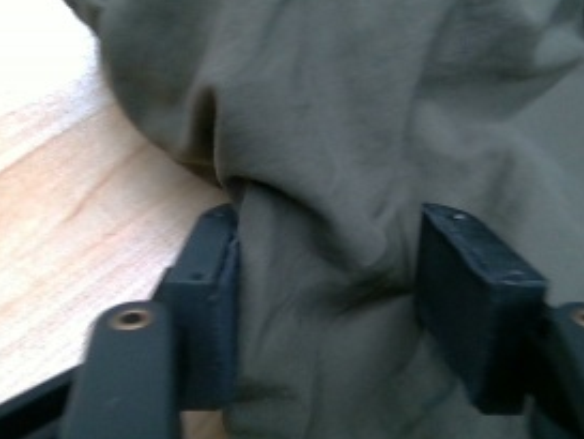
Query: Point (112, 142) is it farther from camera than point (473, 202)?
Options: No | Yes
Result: Yes
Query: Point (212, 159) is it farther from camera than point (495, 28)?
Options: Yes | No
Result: No
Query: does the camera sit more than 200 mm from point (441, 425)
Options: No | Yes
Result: No
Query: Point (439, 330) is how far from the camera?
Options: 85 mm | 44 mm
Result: 85 mm
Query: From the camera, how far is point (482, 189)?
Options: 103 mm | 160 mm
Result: 103 mm
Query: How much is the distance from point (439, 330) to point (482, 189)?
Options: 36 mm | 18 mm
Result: 36 mm
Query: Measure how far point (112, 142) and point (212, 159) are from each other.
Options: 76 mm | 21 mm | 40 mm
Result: 40 mm
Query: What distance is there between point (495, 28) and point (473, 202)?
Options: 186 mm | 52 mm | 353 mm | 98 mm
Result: 52 mm
